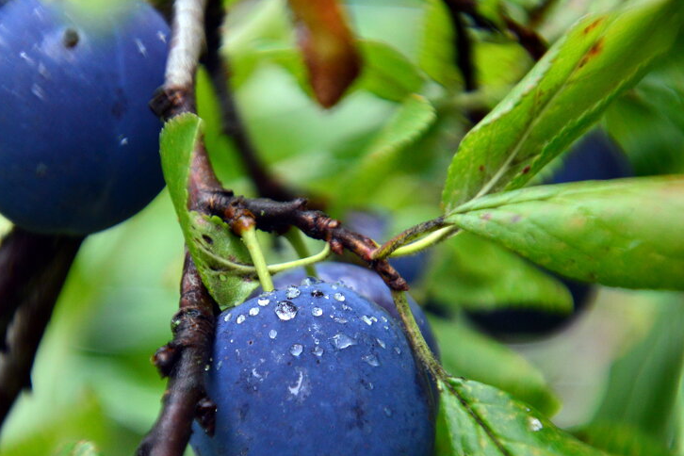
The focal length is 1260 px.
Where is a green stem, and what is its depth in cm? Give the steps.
Location: (416, 335)
Endpoints: (395, 292), (439, 380)
Apparent size = sqrt((439 - 395)^2 + (380 - 292)^2) = 98 px
Real size ≈ 1.4 cm
Depth = focal length * real size / apparent size = 1260 * 1.4 / 98 = 18.0 cm
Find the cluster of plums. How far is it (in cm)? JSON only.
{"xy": [2, 97], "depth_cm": 19.9}
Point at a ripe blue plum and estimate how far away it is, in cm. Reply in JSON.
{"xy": [312, 401], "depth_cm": 17.5}
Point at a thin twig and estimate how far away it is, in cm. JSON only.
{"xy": [171, 429], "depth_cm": 16.3}
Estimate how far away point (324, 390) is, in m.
0.17
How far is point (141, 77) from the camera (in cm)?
20.6
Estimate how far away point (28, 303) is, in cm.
23.8
